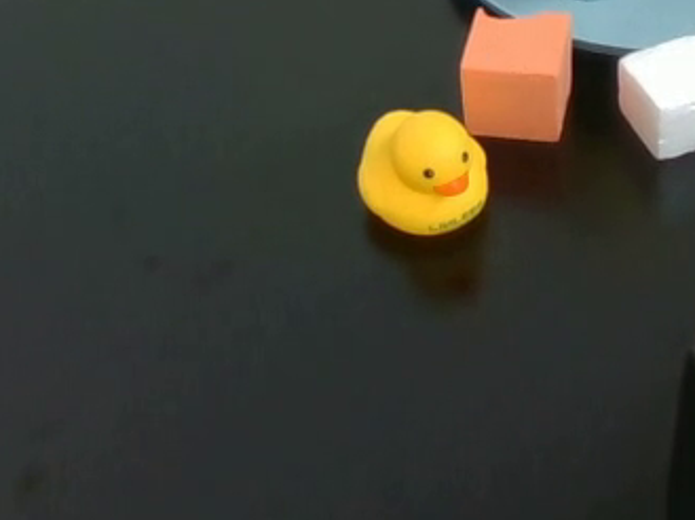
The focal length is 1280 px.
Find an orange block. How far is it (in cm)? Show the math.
Pixel: (516, 60)
Endpoints: (514, 138), (517, 19)
Span in pixels = sqrt((517 - 514)^2 + (138 - 19)^2) = 119 px
True span ≈ 4.5 cm
Depth = focal length * true span / span in pixels = 1280 * 4.5 / 119 = 48.4 cm
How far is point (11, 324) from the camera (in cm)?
45.5
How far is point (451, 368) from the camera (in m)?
0.416
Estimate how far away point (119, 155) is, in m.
0.512
